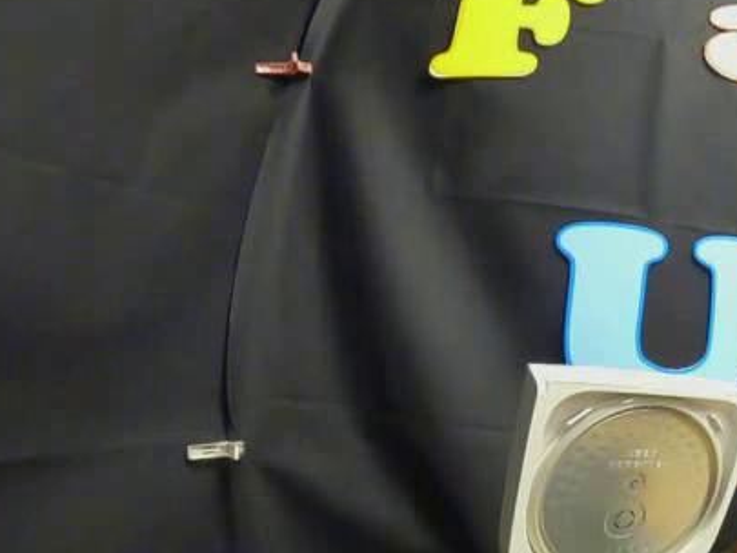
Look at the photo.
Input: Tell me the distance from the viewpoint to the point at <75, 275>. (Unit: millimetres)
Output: 701 millimetres
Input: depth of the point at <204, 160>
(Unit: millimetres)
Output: 893 millimetres
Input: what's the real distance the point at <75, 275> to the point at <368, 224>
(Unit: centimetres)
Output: 45.7 centimetres
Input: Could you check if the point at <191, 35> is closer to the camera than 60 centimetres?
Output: no
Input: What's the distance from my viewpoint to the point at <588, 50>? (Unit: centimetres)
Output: 87.6 centimetres
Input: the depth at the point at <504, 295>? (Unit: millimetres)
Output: 855 millimetres
